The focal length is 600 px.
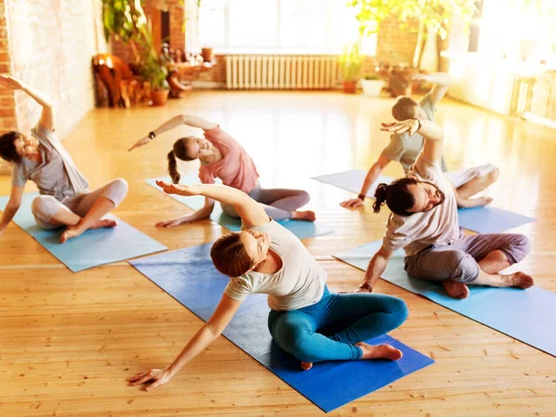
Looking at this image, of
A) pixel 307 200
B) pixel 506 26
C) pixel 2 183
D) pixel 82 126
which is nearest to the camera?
pixel 307 200

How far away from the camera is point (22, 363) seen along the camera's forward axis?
229cm

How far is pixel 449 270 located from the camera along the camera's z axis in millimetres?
2869

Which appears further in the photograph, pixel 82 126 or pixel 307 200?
pixel 82 126

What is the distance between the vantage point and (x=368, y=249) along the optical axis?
11.5 feet

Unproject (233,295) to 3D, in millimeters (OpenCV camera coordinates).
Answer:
(-153, 298, 2046)

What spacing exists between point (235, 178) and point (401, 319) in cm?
172

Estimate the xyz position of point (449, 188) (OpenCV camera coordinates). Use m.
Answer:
(0.83, -0.10, 2.92)

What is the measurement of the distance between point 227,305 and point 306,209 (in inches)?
87.3

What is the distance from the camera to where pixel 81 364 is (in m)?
2.30

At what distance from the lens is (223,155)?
3647 millimetres

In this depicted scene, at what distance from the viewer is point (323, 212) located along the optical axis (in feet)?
13.7

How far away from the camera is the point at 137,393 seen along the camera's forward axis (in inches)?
83.8

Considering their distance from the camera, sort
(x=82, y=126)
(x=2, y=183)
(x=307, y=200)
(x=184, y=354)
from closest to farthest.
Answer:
(x=184, y=354) → (x=307, y=200) → (x=2, y=183) → (x=82, y=126)

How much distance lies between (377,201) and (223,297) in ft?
2.79

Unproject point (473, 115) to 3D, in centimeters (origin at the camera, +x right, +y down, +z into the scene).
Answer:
(271, -128, 839)

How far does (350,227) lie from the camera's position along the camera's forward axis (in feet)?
12.8

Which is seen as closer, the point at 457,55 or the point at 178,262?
the point at 178,262

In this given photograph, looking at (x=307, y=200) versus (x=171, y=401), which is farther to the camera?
(x=307, y=200)

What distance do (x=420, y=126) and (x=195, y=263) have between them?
4.61 ft

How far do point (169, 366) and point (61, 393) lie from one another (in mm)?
390

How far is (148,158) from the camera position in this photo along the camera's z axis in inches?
219

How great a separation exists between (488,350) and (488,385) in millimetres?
258
